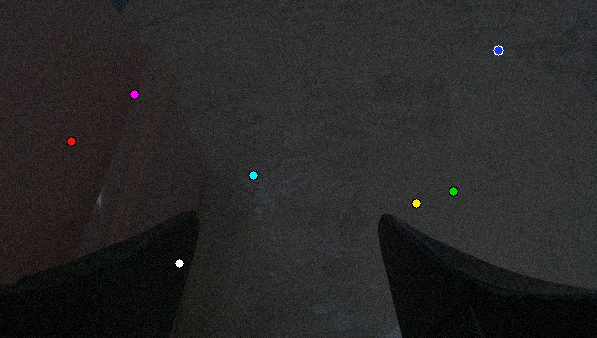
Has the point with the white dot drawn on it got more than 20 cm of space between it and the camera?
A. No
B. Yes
A
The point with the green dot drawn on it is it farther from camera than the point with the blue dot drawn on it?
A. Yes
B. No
B
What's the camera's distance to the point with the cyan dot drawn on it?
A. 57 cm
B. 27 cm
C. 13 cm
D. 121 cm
B
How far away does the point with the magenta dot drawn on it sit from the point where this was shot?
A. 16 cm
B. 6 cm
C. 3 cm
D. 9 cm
A
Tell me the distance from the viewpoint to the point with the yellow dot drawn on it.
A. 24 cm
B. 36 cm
A
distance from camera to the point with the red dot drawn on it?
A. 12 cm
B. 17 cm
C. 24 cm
A
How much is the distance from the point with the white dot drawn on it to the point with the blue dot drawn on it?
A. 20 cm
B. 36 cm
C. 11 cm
B
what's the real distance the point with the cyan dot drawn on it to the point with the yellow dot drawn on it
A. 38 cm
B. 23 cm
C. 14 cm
C
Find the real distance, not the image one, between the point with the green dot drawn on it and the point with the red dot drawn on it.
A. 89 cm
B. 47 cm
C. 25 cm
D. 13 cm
C
